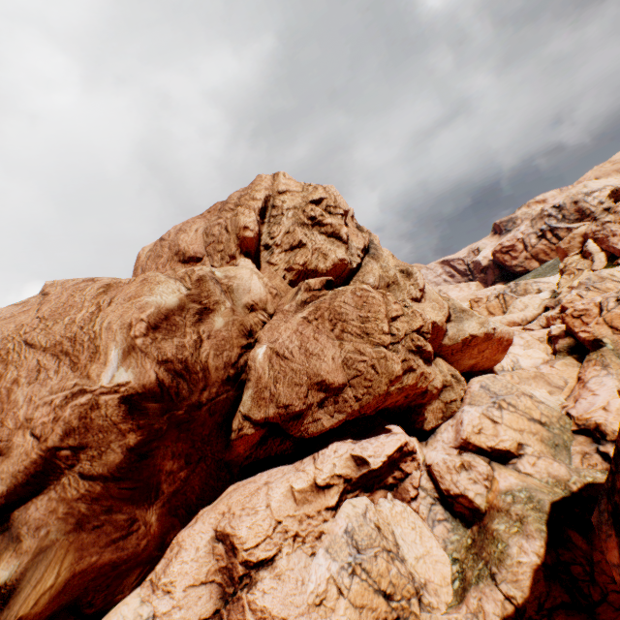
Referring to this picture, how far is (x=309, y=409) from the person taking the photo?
18891mm

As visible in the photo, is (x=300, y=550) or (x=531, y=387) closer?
(x=300, y=550)

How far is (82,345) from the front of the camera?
43.3 feet

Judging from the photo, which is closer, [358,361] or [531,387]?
[358,361]

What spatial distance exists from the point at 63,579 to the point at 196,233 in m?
22.7

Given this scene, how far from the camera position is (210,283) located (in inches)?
732

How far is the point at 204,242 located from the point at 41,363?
15759 millimetres

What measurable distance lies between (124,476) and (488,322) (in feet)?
84.7

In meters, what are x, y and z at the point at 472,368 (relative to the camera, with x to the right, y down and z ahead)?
(14.21, 5.13, 27.14)

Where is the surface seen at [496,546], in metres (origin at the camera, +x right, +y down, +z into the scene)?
(10.16, 12.91, 16.89)

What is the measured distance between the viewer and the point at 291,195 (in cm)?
2745

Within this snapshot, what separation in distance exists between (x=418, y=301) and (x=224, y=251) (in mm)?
15896

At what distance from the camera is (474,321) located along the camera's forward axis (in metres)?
25.0

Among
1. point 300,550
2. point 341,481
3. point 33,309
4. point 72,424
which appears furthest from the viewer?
point 341,481

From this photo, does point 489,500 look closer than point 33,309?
No

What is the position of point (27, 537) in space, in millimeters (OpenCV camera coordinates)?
(-10540, 8479, 11570)

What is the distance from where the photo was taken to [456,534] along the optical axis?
20.2 meters

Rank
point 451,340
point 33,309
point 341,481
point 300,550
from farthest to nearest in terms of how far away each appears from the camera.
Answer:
1. point 451,340
2. point 341,481
3. point 300,550
4. point 33,309

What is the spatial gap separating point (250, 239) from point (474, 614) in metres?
25.9

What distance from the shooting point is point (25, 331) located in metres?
13.4

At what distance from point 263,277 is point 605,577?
23.6m

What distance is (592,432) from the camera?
2058 centimetres

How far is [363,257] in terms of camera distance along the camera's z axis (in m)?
27.7
